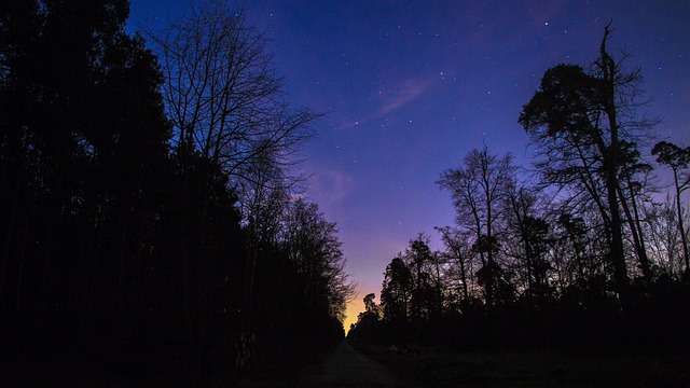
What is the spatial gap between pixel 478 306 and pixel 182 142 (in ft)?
94.1

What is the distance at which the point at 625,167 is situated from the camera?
15820mm

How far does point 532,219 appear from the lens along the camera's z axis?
32.2m

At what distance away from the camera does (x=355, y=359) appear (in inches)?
972

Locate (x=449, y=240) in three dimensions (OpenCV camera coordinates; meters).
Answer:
(9.99, 4.50, 35.34)

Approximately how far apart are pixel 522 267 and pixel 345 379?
29968 mm

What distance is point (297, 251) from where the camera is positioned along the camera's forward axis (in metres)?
29.5

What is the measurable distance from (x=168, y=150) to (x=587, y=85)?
16816mm

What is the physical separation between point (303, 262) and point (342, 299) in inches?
783

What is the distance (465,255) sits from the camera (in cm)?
3591

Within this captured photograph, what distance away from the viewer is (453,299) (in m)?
41.1

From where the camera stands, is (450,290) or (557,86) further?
(450,290)

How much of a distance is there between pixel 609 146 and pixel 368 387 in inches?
564

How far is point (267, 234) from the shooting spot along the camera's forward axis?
883 inches

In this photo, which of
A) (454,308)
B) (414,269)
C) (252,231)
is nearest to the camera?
(252,231)

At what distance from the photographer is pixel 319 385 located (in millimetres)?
11703

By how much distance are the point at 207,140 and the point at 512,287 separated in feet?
114

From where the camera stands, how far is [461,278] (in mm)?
38000

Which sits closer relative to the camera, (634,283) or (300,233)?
(634,283)

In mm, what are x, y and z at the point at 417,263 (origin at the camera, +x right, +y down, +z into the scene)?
(9815, 9379, 49625)

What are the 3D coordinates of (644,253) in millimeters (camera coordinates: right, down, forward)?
(12368, 2474, 15211)

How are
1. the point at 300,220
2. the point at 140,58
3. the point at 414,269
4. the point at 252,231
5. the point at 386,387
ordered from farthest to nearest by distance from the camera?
the point at 414,269, the point at 300,220, the point at 252,231, the point at 140,58, the point at 386,387
